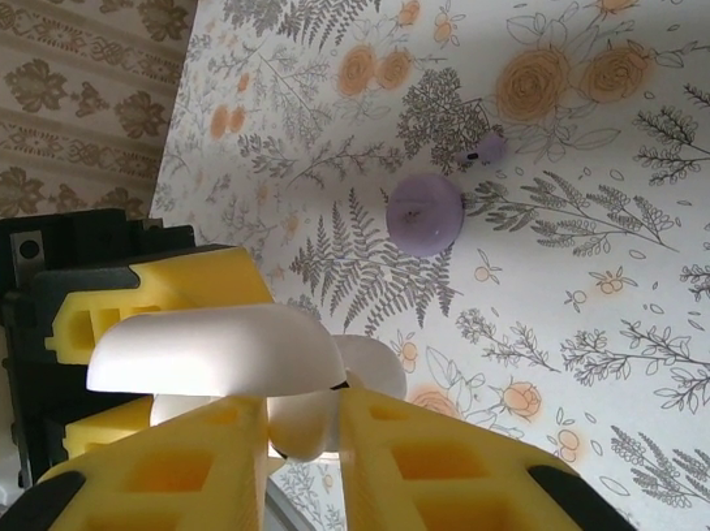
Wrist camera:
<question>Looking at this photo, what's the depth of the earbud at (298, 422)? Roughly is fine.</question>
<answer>approx. 4 inches</answer>
